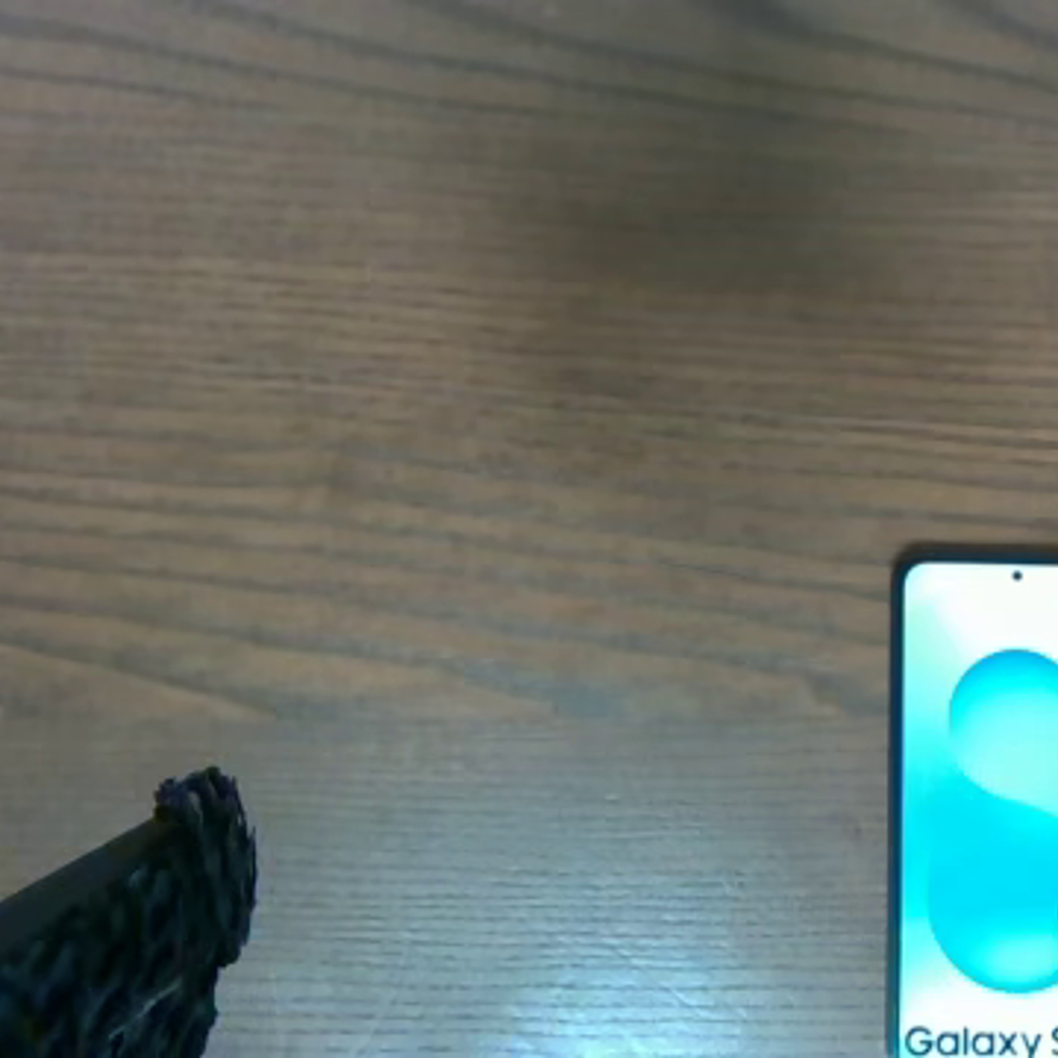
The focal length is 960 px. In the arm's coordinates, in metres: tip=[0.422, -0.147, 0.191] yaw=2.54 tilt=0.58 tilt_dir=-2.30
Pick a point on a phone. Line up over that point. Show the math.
Phone: pixel (1015, 615)
Where the gripper would land: (596, 719)
Gap right in the picture ~ 0.125 m
Gap up in the picture ~ 0.033 m
Picture right, in the arm's axes = (cos(yaw), sin(yaw)) = (cos(2.54), sin(2.54)) = (-0.824, 0.566)
Picture up, in the arm's axes = (-sin(yaw), cos(yaw)) = (-0.566, -0.824)
Move = gap right * picture right + gap up * picture up = 0.125 * (-0.824, 0.566) + 0.033 * (-0.566, -0.824) = (-0.122, 0.044) m
Goal = tip + move = (0.422, -0.147) + (-0.122, 0.044) = (0.300, -0.103) m
Length of the move = sqrt((-0.122)**2 + 0.044**2) = 0.130 m
Already lined up (within 0.02 m)? 0.130 >= 0.02, so no
